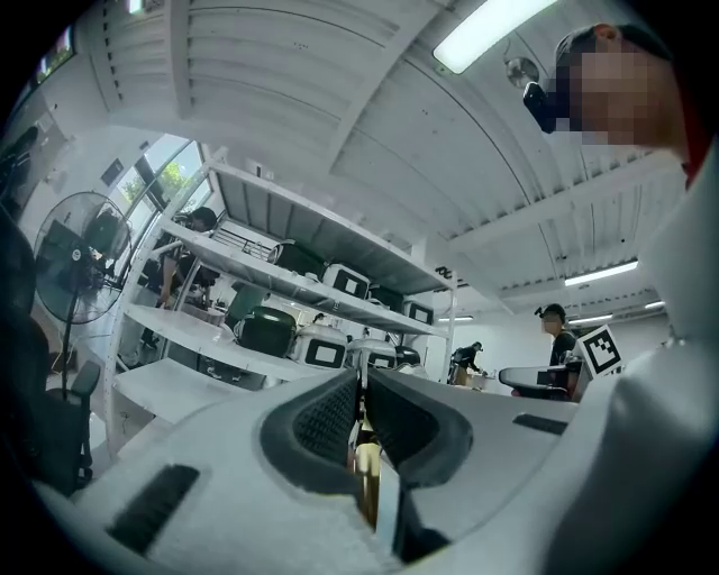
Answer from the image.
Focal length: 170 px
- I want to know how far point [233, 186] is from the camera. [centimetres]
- 81.7 cm
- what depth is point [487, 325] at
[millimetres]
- 4075 mm
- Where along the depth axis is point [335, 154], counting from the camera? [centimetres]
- 134.3 cm
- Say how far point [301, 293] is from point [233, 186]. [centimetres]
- 82.2 cm
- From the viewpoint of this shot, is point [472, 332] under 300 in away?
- yes
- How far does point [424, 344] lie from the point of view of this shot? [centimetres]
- 161.9 cm
